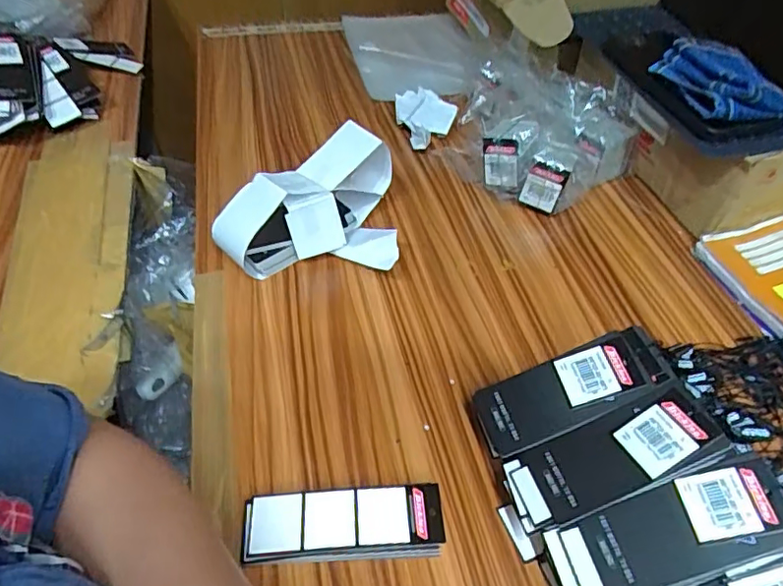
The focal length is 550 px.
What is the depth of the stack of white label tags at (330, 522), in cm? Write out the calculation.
Opposite edges: (242, 532), (442, 519)
True span ≈ 12.7 cm
Span in the image = √((442 - 242)² + (532 - 519)²) = 200 px
Distance from the camera = focal length · true span / span in the image = 550 · 12.7 / 200 = 34.9 cm
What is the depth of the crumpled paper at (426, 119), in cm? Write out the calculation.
Opposite edges: (395, 113), (457, 113)
True span ≈ 7.1 cm
Span in the image = 457 - 395 = 62 px
Distance from the camera = focal length · true span / span in the image = 550 · 7.1 / 62 = 63.0 cm
